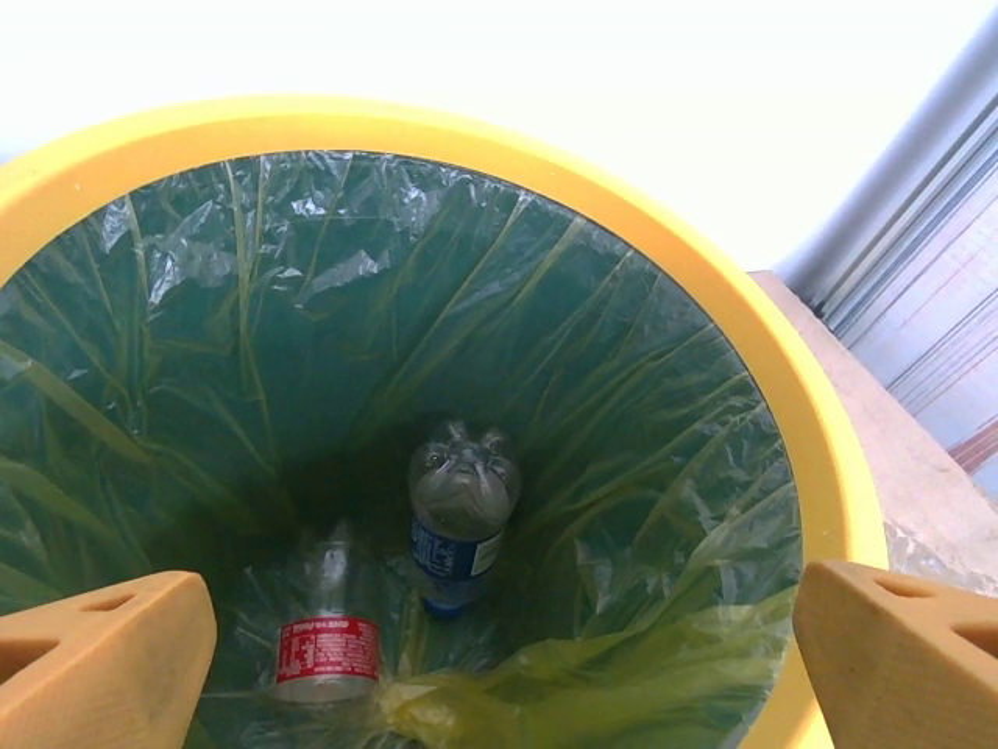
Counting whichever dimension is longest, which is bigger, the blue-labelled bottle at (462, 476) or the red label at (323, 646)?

the blue-labelled bottle

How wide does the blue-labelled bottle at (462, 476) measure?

0.053 m

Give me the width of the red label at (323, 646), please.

0.030 m

